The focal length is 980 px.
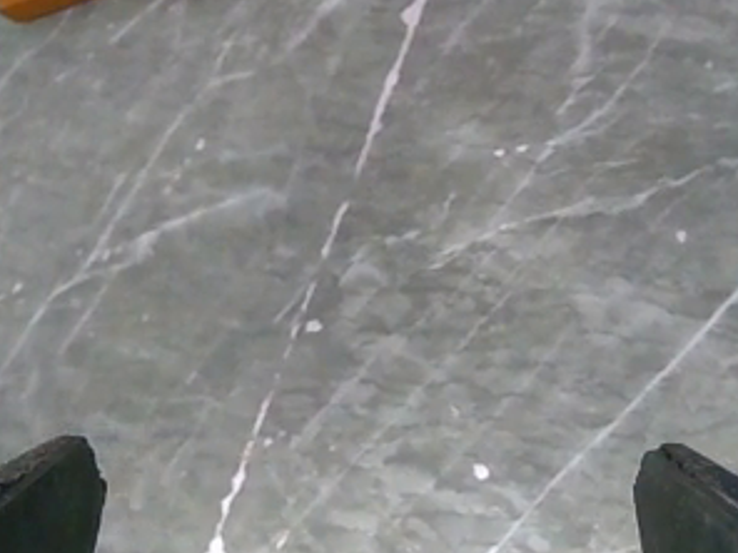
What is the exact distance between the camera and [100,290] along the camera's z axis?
548mm

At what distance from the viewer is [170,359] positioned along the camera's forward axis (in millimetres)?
515

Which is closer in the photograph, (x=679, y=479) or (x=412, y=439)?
(x=679, y=479)

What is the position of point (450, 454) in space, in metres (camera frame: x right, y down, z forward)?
(0.036, 0.079, 0.430)

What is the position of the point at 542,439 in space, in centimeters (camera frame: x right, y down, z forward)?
(7.4, 7.0, 41.2)

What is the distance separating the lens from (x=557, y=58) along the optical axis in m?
0.449

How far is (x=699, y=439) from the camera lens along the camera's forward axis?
0.383 metres

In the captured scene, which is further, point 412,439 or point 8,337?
point 8,337

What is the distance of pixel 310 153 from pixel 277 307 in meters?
0.080

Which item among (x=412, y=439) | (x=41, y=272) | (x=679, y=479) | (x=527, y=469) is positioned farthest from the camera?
(x=41, y=272)

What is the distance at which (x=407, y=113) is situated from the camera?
0.480 m

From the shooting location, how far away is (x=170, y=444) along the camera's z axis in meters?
0.503

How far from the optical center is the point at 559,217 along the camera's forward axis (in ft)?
1.415

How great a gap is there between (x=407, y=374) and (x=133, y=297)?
173 millimetres

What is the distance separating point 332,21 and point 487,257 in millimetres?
158

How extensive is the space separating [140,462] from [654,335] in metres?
0.270

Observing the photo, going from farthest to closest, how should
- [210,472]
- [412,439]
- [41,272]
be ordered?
[41,272], [210,472], [412,439]

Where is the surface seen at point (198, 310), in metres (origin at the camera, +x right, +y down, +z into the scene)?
(-0.088, 0.018, 0.514)

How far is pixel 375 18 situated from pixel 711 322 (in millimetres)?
229

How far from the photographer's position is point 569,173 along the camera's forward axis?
0.434 m

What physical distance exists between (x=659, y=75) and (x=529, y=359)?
135 millimetres

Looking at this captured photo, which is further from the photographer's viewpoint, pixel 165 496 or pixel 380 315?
pixel 165 496

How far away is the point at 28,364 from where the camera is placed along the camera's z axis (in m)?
0.563
